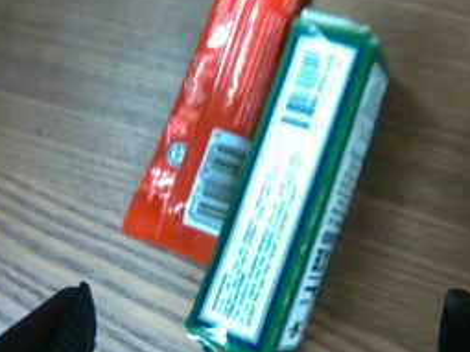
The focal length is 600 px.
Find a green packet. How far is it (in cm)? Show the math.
Location: (297, 176)
Endpoints: (237, 184), (341, 221)
Size in pixels = √((341 - 237)² + (221 - 184)²) = 110 px
Physical size ≈ 3.2 cm
Distance from the camera = focal length · physical size / size in pixels = 600 · 3.2 / 110 = 17.5 cm
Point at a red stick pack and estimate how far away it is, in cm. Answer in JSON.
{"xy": [187, 190], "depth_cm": 19.3}
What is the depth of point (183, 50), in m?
0.218
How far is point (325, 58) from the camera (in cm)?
16.8
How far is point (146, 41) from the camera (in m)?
0.223
